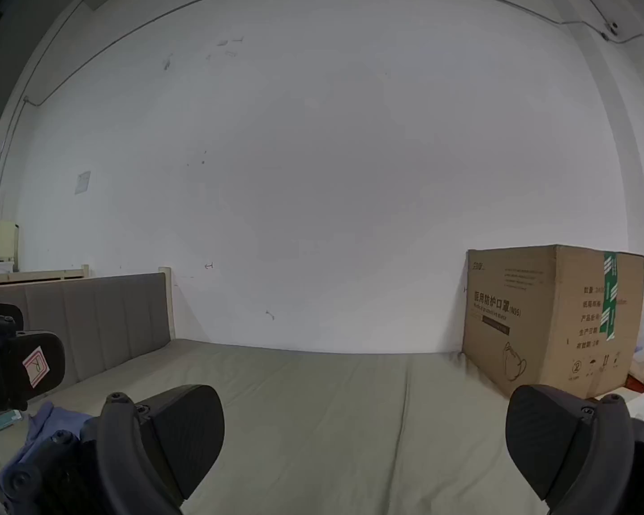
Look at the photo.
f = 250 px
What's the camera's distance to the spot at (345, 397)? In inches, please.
about 27.8 in
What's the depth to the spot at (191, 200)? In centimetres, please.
about 123.9 cm
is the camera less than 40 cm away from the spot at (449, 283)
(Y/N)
N
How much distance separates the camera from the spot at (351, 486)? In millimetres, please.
about 348 mm
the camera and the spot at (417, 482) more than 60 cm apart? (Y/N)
N
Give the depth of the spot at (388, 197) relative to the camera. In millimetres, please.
about 1106 mm
